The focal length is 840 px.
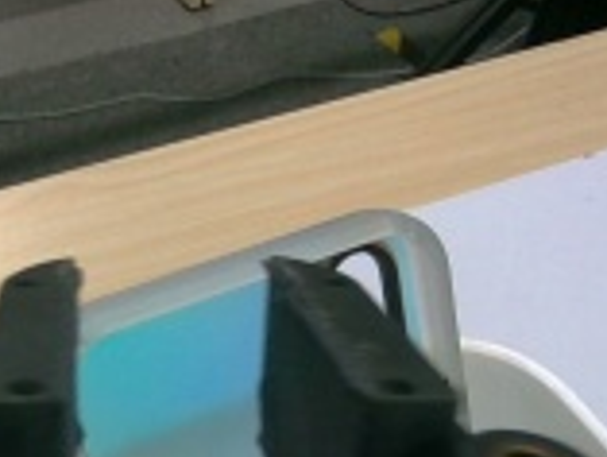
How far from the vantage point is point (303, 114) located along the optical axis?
42.7cm

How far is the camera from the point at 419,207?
13.90 inches

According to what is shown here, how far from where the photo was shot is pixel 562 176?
1.233 ft

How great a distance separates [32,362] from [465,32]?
4.944 feet

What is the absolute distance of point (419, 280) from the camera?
0.148 metres

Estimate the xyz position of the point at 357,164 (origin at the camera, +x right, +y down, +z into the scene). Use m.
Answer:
(0.022, -0.029, 0.401)

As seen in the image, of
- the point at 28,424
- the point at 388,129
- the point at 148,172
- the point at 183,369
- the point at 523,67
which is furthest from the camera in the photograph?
the point at 523,67

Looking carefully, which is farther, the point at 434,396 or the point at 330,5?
the point at 330,5

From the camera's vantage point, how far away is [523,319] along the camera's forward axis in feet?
1.029

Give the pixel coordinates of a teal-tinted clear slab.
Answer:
(195, 447)

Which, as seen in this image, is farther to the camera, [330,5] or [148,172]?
[330,5]

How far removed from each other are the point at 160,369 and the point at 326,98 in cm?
147.7

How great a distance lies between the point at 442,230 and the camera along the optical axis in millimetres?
343

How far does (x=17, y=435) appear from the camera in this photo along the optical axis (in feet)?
0.242

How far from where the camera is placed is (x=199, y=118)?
1.510 meters

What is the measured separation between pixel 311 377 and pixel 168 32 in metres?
1.694

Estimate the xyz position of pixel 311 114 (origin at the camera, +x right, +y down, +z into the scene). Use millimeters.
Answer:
(2, -56, 428)

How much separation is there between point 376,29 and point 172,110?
48.4cm
